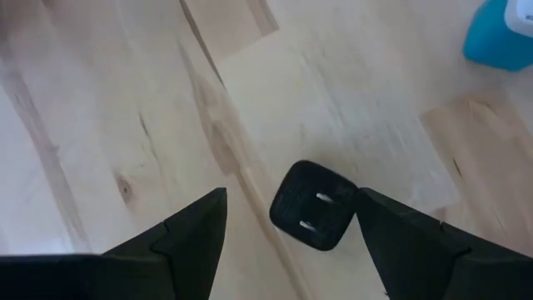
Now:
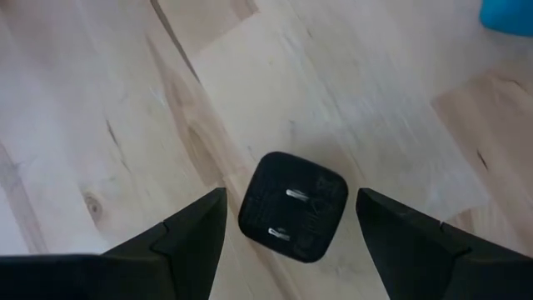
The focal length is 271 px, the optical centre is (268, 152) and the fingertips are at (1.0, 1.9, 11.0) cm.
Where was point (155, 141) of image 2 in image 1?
[182, 134]
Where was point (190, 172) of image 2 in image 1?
[211, 163]
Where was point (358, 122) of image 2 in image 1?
[357, 129]
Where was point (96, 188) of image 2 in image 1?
[127, 173]
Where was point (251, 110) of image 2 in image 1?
[268, 113]
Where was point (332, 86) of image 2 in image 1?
[338, 97]
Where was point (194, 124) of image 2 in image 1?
[217, 122]
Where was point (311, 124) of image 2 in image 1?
[318, 128]
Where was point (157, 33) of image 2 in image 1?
[187, 40]
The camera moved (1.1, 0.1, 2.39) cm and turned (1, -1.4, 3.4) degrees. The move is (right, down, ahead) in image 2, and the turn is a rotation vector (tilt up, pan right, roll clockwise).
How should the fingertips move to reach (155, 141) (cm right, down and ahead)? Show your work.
Same point in image 1: (182, 134)
Lens distortion: small
With the camera's turn undone = (182, 134) rotated by (-1, 1.4, -3.4) degrees = (189, 144)
Parallax in x = 189 - 155 = 34 px
Pixels from centre = 189 - 268 = -79 px
Depth = (focal length * move right - pixels from centre * move ahead) / parallax = (271 * 1.1 - (-79) * 2.39) / 34 = (298.1 - (-188.81)) / 34 = 486.91 / 34 = 14.3 cm
Right of the camera = (x - centre x) * depth / focal length = (155 - 268) * 14.3 / 271 = -6.0 cm
Down from the camera = (y - centre y) * depth / focal length = (141 - 152) * 14.3 / 271 = -0.6 cm
Offset = (right, down, depth) - fingertips = (-6.0, -0.6, 14.3) - (1.0, 1.9, 11.0) = (-7.0, -2.5, 3.3) cm
Between the fingers? no
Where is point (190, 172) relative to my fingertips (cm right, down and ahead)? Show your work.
Same point in image 1: (211, 163)
Lens distortion: small
With the camera's turn undone = (211, 163) rotated by (-1, 1.4, -3.4) degrees = (219, 171)
Parallax in x = 219 - 190 = 29 px
Pixels from centre = 219 - 268 = -49 px
Depth = (focal length * move right - pixels from centre * move ahead) / parallax = (271 * 1.1 - (-49) * 2.39) / 29 = (298.1 - (-117.11)) / 29 = 415.21 / 29 = 14.3 cm
Right of the camera = (x - centre x) * depth / focal length = (190 - 268) * 14.3 / 271 = -4.1 cm
Down from the camera = (y - centre y) * depth / focal length = (172 - 152) * 14.3 / 271 = 1.1 cm
Offset = (right, down, depth) - fingertips = (-4.1, 1.1, 14.3) - (1.0, 1.9, 11.0) = (-5.1, -0.8, 3.3) cm
Between the fingers? no
